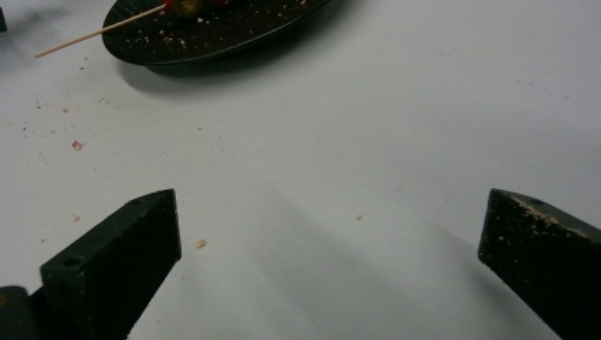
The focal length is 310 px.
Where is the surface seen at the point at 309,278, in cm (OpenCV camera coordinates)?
(0.4, 4.0, 11.4)

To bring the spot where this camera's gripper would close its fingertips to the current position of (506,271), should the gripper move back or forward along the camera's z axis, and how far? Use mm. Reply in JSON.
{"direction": "back", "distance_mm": 37}

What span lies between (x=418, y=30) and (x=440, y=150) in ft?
0.302

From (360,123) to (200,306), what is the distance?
107 millimetres

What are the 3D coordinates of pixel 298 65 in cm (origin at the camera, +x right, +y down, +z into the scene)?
(-0.1, -6.4, 19.1)

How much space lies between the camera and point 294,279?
0.376 ft

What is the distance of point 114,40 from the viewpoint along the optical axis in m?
0.226

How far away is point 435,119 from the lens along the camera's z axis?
0.143m

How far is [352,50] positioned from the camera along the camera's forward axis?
18.8cm

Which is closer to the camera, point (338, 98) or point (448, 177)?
point (448, 177)

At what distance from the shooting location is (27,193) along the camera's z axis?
0.179 metres

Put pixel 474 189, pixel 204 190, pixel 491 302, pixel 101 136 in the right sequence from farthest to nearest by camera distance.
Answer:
pixel 101 136
pixel 204 190
pixel 474 189
pixel 491 302

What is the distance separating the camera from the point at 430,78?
0.158 meters

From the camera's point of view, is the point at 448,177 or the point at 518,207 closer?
the point at 518,207

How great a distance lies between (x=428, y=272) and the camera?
0.105 metres

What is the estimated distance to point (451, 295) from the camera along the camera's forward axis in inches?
3.93

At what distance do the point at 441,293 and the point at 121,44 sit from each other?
24.9 centimetres

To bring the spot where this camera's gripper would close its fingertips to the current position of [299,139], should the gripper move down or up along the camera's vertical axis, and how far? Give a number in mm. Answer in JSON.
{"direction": "up", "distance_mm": 22}

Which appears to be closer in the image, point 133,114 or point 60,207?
point 60,207

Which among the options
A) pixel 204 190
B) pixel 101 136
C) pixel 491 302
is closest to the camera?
pixel 491 302

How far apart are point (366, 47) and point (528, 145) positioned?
10.3 centimetres

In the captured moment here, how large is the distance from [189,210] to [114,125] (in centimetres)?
10.0

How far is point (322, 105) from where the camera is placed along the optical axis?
0.543 ft

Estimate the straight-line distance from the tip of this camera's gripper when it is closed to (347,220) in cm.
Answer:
2.1

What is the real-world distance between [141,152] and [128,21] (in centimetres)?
12.9

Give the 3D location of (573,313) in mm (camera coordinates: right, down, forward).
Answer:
(54, 29, 61)

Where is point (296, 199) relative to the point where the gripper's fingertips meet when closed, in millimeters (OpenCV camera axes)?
(-10, 6, 23)
